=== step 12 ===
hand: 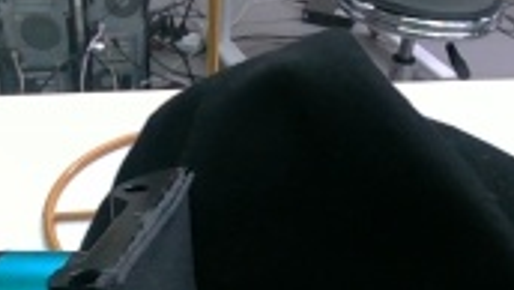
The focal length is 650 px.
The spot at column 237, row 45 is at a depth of 6.9 ft.
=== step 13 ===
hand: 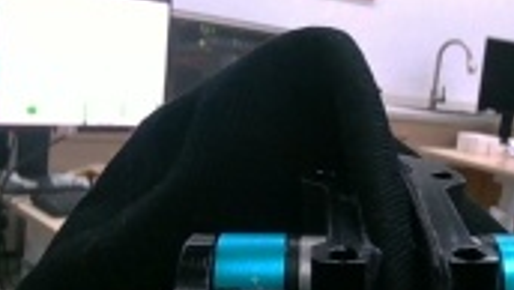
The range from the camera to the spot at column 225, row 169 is 0.4 ft.
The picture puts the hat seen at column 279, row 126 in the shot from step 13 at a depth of 0.4 ft.
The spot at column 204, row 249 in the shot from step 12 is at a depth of 0.3 ft.
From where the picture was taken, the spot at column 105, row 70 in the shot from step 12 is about 5.4 ft away.
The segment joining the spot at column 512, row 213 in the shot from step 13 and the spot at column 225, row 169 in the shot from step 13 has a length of 8.0 ft.
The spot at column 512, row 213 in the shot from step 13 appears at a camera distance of 7.7 ft.
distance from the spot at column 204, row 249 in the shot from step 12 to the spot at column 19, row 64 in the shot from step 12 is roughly 4.8 ft
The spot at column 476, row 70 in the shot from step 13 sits 12.4 ft from the camera.
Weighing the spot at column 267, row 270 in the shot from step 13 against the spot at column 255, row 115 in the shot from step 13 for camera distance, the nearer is the spot at column 267, row 270 in the shot from step 13.
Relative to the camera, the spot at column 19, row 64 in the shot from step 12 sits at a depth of 4.8 ft.
